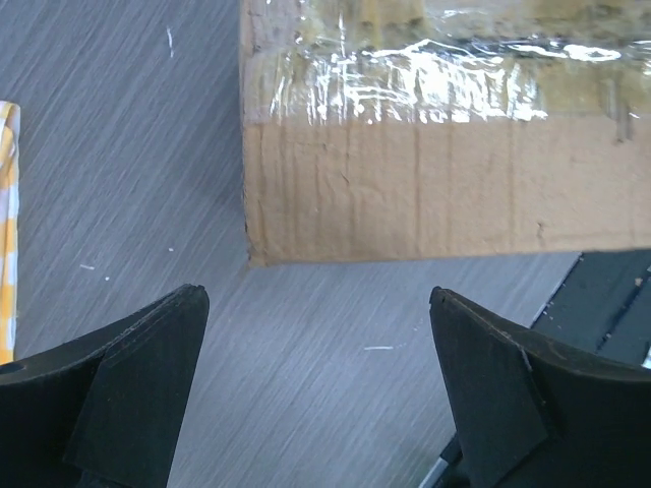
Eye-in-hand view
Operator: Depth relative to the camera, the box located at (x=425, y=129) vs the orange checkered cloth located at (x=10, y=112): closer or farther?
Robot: closer
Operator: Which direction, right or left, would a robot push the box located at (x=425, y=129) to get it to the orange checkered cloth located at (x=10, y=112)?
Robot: left
